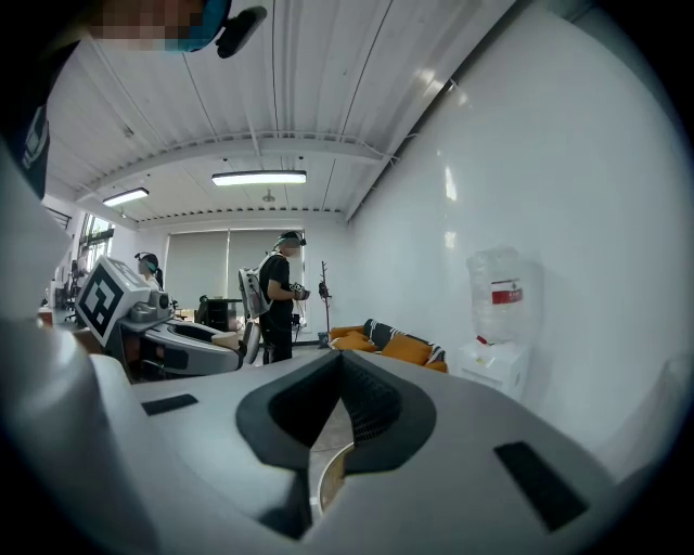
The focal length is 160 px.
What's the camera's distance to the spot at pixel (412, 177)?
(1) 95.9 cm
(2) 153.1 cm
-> (2)
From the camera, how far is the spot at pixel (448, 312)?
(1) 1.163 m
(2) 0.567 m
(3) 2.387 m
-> (1)
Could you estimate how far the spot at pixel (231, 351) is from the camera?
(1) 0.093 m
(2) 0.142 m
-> (2)
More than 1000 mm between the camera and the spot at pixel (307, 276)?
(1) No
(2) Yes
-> (2)
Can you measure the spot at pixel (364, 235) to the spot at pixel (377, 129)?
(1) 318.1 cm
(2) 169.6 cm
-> (2)
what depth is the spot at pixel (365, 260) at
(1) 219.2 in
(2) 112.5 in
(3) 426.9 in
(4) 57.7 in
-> (2)
